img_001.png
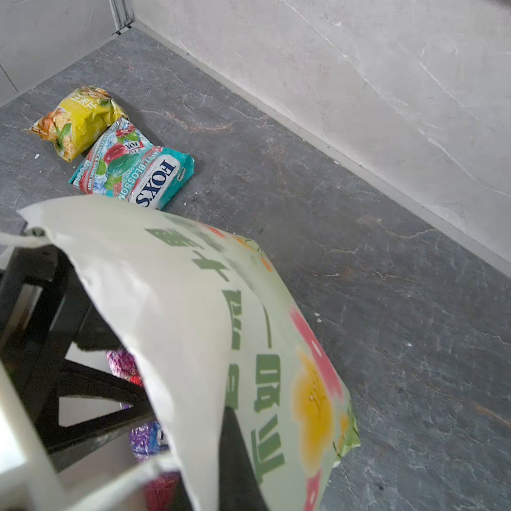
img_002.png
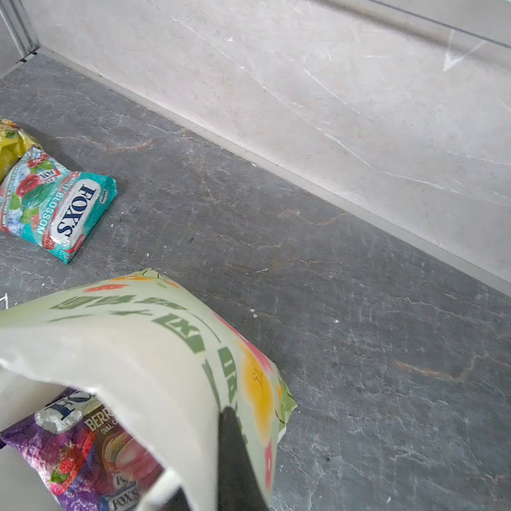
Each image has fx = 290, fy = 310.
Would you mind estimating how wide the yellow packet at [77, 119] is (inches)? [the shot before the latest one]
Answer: 3.0 inches.
